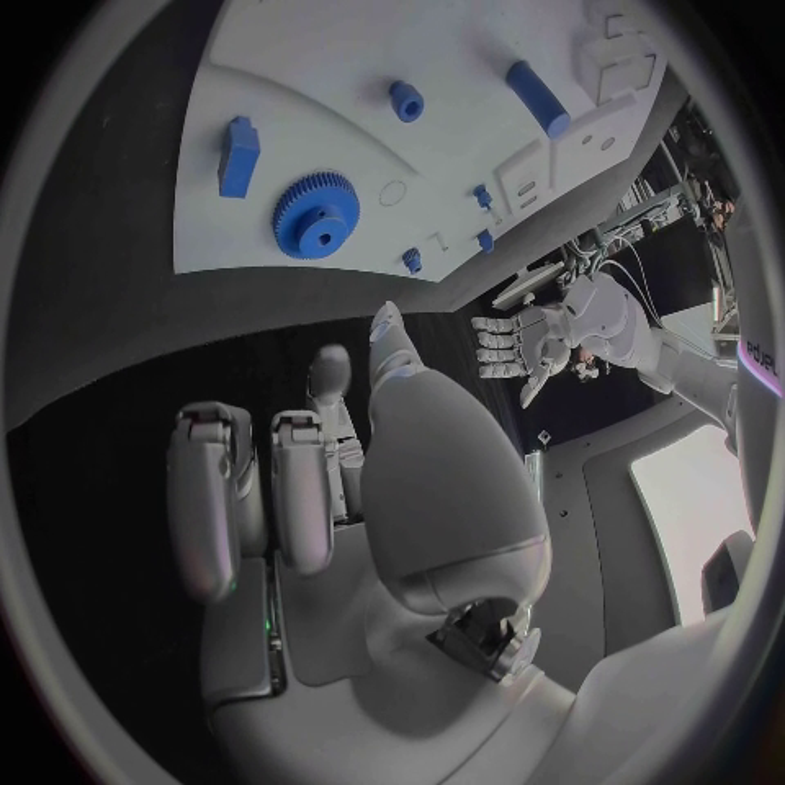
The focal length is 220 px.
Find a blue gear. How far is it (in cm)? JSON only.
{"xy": [318, 213], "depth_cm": 11.5}
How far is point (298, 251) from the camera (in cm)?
13.9
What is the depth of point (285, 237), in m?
0.123
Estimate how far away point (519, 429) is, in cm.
296.1
